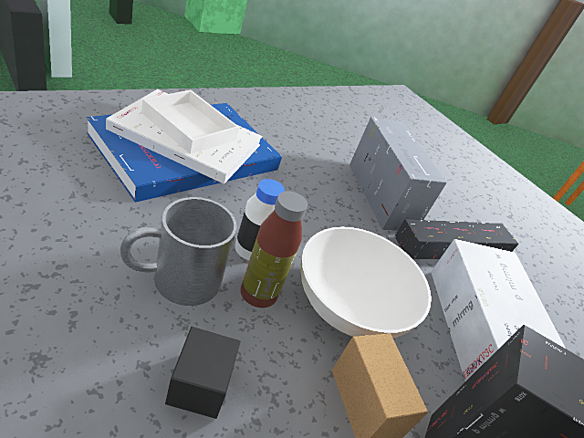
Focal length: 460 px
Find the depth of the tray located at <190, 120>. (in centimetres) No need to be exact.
67
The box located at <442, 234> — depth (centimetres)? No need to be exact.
65
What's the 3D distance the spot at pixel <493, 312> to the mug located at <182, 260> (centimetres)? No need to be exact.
34
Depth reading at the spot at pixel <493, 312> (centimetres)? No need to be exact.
51
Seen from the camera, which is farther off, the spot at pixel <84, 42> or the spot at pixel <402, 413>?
spot at pixel <84, 42>
